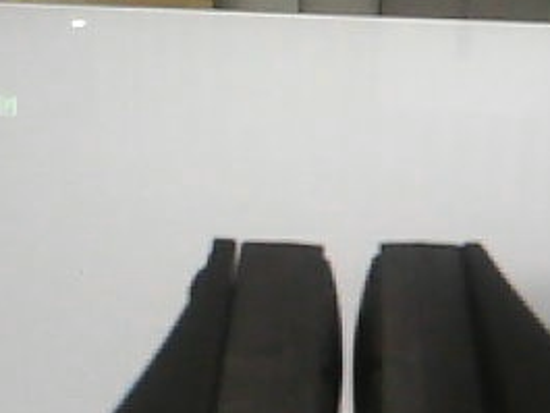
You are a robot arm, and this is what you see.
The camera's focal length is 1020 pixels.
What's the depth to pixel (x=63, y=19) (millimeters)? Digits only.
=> 892
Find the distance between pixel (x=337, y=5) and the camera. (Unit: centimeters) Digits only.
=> 139.0
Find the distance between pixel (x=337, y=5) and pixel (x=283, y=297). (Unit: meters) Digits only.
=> 1.320
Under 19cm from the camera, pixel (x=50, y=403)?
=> no
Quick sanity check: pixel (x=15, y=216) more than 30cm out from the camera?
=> yes
